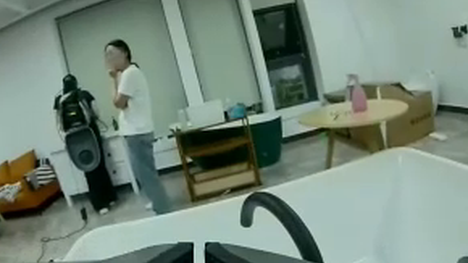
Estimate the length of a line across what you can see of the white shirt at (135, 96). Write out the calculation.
True size ≈ 53.4 cm
Edge pixels: (134, 65), (137, 134)
Apparent size = √((137 - 134)² + (134 - 65)²) = 69 px
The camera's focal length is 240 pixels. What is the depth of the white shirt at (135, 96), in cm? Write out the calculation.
Distance from the camera = focal length · true size / apparent size = 240 · 53.4 / 69 = 185.7 cm
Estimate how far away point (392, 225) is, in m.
0.835
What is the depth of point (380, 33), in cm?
288.6
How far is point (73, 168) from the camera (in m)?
2.621
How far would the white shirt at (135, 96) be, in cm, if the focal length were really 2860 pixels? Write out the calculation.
Distance from the camera = focal length · true size / apparent size = 2860 · 53.4 / 69 = 2213.4 cm
